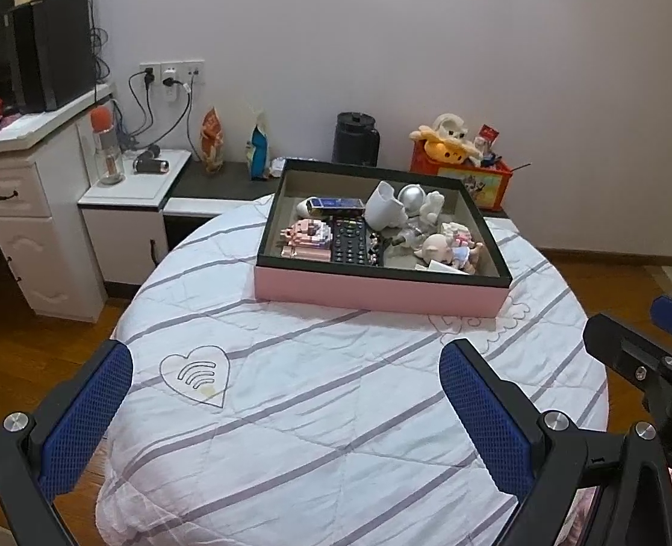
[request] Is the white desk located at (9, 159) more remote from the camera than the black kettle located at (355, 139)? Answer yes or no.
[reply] no
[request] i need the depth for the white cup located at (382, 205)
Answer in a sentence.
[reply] The distance from the camera to the white cup located at (382, 205) is 48cm.
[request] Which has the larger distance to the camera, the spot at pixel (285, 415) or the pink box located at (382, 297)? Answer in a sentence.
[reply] In terms of distance to the camera, between the spot at pixel (285, 415) and the pink box located at (382, 297) the larger belongs to the pink box located at (382, 297).
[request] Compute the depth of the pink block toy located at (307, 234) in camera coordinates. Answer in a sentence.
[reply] Measured from the camera, the pink block toy located at (307, 234) is 46cm away.
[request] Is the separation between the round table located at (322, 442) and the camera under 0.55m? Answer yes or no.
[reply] yes
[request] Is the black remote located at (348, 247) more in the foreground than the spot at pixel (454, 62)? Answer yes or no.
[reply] yes
